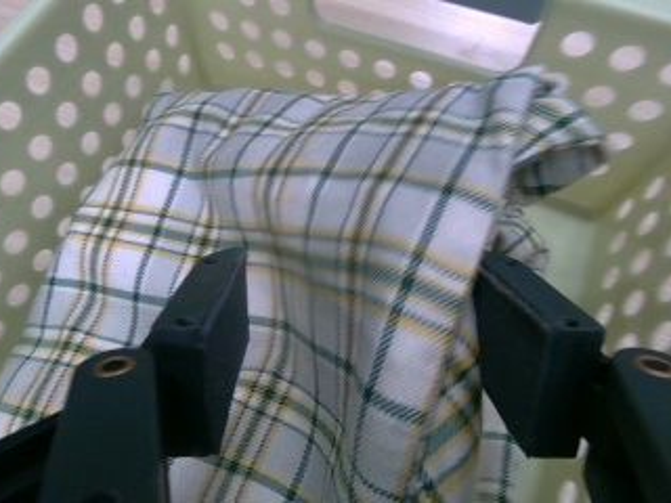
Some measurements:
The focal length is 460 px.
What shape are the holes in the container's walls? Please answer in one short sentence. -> The holes are round to oval.
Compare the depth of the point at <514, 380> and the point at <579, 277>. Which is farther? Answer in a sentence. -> The point at <579, 277> is deeper.
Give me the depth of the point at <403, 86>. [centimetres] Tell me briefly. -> 18.5 centimeters from the camera.
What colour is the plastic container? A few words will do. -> Pale green
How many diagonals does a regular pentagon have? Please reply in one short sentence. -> A regular pentagon has five diagonals.
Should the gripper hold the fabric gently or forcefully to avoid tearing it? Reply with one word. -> Gently
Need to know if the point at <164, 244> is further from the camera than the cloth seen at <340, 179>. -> Yep
